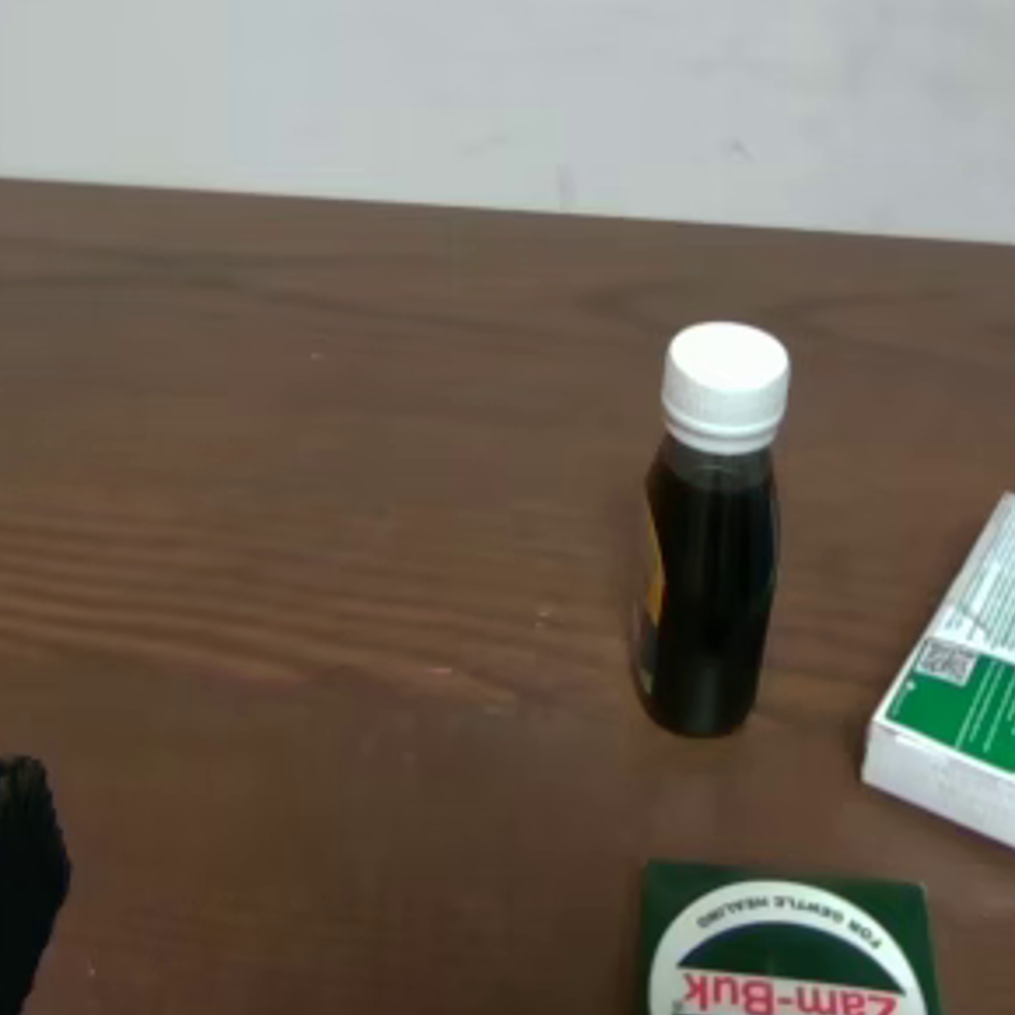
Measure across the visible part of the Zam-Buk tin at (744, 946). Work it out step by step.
Actual size ≈ 6.2 cm
Edges: (642, 946), (932, 946)
Size in pixels = 932 − 642 = 290 px
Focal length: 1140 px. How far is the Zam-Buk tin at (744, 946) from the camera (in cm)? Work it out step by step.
Distance = focal length × actual size / size in pixels = 1140 × 6.2 / 290 = 24.4 cm
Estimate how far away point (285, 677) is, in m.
0.33
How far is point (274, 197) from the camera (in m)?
0.63
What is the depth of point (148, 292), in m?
0.53
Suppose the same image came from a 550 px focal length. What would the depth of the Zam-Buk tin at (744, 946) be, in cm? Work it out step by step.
Distance = focal length × actual size / size in pixels = 550 × 6.2 / 290 = 11.8 cm
